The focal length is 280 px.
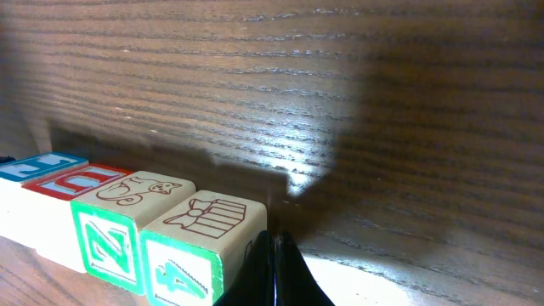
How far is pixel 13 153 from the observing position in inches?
6.10

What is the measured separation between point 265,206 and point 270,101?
37 millimetres

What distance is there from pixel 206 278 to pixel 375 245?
52 mm

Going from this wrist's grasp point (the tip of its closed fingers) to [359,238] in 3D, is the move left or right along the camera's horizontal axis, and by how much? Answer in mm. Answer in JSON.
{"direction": "right", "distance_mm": 29}

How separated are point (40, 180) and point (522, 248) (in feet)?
0.52

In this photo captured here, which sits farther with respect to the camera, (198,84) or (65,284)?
(65,284)

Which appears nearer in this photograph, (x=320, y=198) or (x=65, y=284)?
(x=320, y=198)

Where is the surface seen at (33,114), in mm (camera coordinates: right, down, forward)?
(-119, -19, 137)

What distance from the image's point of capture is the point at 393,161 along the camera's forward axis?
0.08m

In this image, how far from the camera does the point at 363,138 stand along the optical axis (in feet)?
0.26

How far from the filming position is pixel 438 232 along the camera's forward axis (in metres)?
0.08

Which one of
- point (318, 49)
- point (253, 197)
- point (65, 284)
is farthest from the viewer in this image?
point (65, 284)

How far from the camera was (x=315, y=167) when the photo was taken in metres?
0.09

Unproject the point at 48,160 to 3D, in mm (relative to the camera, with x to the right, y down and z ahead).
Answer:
(-101, 4, 125)

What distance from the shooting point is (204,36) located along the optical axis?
0.09 meters

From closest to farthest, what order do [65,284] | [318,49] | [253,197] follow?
[318,49] < [253,197] < [65,284]

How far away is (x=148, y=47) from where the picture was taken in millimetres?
99

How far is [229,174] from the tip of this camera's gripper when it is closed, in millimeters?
31

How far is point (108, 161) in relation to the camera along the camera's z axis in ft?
0.41

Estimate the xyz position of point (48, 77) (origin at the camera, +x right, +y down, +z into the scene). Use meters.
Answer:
(-0.102, -0.034, 0.126)

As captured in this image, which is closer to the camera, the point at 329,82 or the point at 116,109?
the point at 329,82

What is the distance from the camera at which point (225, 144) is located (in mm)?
98

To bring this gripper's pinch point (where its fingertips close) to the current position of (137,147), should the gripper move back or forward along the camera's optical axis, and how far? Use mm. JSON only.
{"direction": "forward", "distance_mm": 20}

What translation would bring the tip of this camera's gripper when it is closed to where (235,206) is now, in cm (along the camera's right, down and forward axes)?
(-1.1, -1.6, 0.0)

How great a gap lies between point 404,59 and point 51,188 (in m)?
0.12

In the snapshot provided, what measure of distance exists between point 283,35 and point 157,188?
0.224 ft
